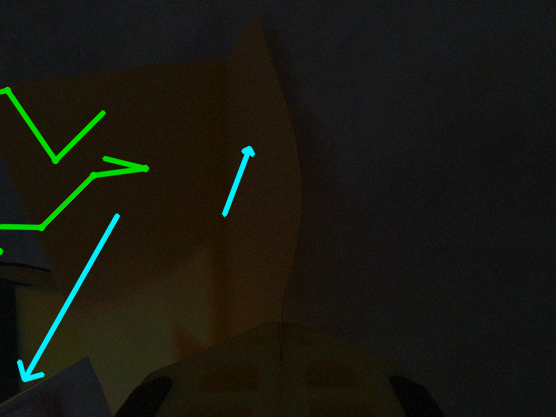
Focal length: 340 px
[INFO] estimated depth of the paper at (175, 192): 11.3 cm.
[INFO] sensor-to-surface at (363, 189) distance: 9.0 cm.
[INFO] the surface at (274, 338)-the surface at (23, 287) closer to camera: The surface at (274, 338).
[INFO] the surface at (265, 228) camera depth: 10.9 cm.
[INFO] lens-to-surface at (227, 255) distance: 12.1 cm.
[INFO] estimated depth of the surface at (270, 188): 10.7 cm.
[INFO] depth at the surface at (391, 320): 8.5 cm.
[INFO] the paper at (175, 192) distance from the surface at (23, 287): 6.3 cm.
